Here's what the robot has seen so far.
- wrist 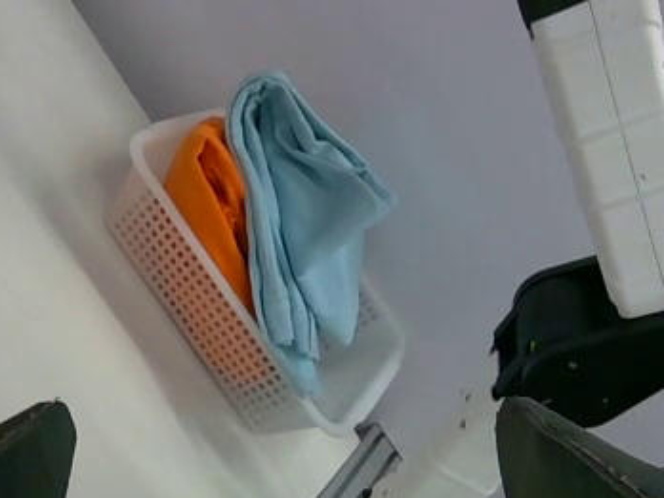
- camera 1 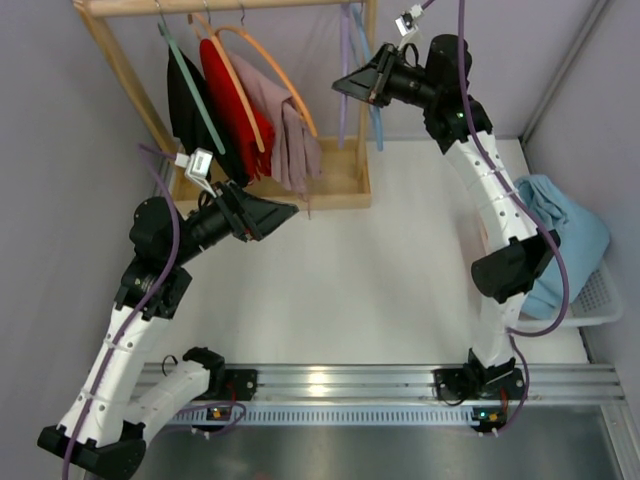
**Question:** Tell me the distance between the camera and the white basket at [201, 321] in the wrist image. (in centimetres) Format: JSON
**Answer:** {"answer_cm": 71.7}

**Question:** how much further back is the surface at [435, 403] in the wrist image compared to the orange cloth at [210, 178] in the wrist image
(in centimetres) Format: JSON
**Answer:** {"answer_cm": 23.2}

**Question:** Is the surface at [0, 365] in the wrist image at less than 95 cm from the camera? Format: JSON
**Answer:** {"answer": true}

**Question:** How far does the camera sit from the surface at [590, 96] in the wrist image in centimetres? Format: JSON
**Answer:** {"answer_cm": 38.1}

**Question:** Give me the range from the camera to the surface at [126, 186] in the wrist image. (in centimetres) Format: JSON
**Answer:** {"answer_cm": 70.2}

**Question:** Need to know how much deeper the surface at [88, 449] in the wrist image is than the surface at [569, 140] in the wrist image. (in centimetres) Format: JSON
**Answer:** {"answer_cm": 19.0}

